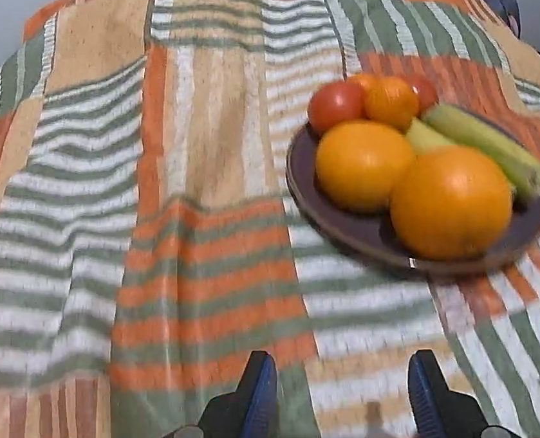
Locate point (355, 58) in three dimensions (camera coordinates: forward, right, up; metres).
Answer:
(0.359, 0.077, 0.158)

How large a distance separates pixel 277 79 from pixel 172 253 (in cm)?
20.8

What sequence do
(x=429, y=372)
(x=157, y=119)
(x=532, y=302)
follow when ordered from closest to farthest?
1. (x=429, y=372)
2. (x=532, y=302)
3. (x=157, y=119)

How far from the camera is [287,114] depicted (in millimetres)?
323

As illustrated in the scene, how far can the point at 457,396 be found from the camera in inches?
3.24

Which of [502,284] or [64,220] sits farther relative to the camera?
[64,220]

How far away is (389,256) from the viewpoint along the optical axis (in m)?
0.210

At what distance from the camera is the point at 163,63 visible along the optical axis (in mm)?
333

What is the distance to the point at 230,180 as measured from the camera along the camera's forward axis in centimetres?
27.9

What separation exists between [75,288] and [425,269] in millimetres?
198

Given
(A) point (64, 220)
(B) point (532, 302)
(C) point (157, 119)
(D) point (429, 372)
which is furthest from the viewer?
(C) point (157, 119)

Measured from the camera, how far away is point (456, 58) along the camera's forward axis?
1.217 feet

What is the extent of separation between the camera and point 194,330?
208mm

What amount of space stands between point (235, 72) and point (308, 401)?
0.926ft

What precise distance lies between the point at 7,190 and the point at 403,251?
0.292 metres

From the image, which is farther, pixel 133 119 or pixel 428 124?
pixel 133 119

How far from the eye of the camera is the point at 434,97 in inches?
11.42

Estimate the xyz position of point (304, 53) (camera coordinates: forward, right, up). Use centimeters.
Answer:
(36.7, 2.8, 16.4)

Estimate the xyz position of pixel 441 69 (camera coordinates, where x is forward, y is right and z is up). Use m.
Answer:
(0.362, 0.169, 0.159)

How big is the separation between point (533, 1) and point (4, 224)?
200.5 centimetres

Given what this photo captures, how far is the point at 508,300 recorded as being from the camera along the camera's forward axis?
0.204m

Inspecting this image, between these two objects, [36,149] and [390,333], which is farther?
[36,149]

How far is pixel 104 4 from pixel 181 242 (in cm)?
31.7
